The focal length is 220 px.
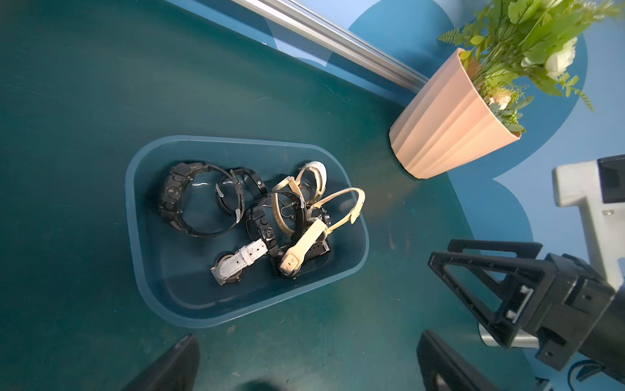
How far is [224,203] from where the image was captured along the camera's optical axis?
0.24 m

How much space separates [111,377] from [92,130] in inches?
8.44

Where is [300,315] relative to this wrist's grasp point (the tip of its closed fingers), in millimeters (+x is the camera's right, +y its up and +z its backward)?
(-10, -73, -169)

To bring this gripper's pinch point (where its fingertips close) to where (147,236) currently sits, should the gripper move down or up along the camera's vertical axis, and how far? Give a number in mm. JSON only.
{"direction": "up", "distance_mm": 24}

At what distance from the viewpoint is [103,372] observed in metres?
0.17

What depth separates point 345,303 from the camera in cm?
30.2

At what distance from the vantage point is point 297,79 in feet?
1.36

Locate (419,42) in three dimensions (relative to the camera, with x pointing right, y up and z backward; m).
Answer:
(0.236, 0.329, -0.467)

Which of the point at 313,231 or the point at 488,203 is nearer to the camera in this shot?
the point at 313,231

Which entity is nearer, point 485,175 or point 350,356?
point 350,356

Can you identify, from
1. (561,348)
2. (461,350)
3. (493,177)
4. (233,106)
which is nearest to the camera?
(561,348)

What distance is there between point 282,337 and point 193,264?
122 mm

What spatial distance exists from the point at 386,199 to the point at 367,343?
0.24m

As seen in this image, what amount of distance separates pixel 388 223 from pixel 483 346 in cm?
29.5

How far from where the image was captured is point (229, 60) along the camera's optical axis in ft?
1.13

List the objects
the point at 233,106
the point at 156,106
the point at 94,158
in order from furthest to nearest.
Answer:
the point at 233,106
the point at 156,106
the point at 94,158

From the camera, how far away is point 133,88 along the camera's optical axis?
10.06 inches

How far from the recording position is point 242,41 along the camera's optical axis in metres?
0.37

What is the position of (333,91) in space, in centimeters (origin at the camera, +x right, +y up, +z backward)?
(5.3, 22.8, -46.2)

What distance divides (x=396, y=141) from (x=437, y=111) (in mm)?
100

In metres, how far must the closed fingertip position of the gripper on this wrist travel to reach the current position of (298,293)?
0.12

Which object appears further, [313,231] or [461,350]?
[461,350]

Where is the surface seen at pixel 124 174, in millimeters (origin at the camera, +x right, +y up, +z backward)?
(-187, 31, -222)

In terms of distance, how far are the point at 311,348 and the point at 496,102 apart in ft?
1.67

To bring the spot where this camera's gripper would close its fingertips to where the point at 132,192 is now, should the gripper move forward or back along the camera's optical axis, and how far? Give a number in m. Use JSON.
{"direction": "forward", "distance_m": 0.070}

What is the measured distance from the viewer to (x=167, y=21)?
1.022ft

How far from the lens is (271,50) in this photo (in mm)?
405
